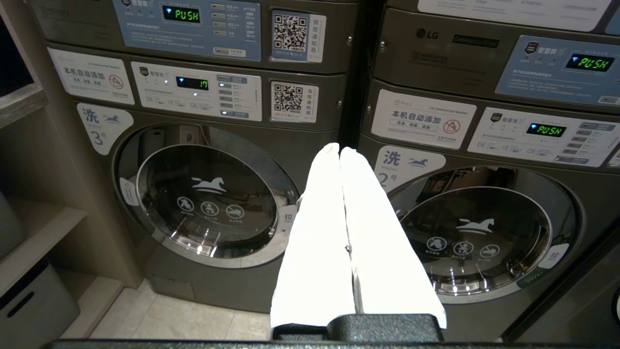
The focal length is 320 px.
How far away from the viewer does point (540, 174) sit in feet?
2.234

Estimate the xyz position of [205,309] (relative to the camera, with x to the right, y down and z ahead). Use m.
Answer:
(-0.412, 0.518, 1.260)

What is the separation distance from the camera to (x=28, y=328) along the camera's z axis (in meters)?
1.037

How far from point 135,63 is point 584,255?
1.223 meters

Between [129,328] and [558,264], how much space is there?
1458mm

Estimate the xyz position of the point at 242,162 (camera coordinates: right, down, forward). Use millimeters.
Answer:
(-165, -42, 791)

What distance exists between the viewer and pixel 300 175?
791 millimetres

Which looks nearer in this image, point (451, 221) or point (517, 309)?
point (451, 221)

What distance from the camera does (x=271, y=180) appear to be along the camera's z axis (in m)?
0.814

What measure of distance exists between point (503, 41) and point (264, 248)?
30.76 inches

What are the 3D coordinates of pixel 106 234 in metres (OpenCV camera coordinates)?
(-0.703, 0.194, 1.097)

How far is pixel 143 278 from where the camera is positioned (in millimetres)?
1317

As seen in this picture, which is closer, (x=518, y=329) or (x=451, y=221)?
(x=451, y=221)

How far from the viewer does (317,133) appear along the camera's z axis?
28.03 inches

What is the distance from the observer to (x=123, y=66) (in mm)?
659

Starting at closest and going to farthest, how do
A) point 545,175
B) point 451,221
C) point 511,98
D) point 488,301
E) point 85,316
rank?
point 511,98, point 545,175, point 451,221, point 488,301, point 85,316

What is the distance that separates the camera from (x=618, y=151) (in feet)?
2.051

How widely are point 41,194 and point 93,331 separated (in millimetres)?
552

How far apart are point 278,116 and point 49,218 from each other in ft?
2.887

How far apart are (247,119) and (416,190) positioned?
0.428 meters

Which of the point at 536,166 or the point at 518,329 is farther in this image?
the point at 518,329

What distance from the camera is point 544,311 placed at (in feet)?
3.320

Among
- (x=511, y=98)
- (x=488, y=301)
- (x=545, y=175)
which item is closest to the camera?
(x=511, y=98)
